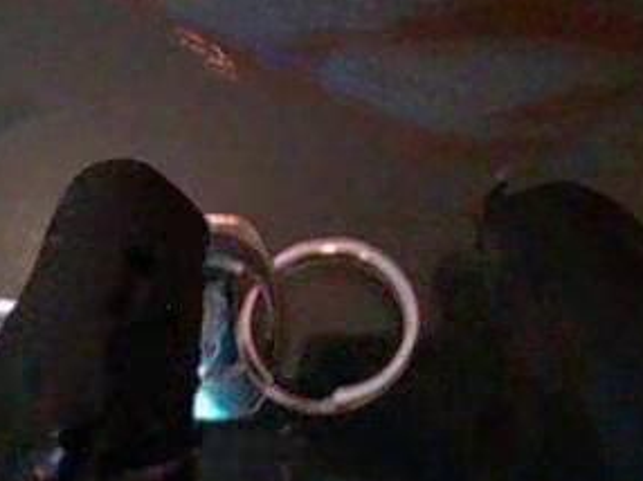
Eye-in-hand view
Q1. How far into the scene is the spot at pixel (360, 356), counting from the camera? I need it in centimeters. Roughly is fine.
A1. Roughly 13 cm.

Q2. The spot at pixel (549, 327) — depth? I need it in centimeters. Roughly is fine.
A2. Roughly 8 cm.

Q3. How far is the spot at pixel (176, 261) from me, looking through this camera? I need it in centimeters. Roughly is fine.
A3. Roughly 8 cm.

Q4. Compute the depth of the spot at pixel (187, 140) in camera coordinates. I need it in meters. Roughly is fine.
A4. Roughly 0.13 m.

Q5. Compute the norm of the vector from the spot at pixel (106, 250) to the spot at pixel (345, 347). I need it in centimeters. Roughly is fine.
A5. Roughly 5 cm.

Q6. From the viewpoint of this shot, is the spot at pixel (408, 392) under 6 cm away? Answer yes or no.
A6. No.

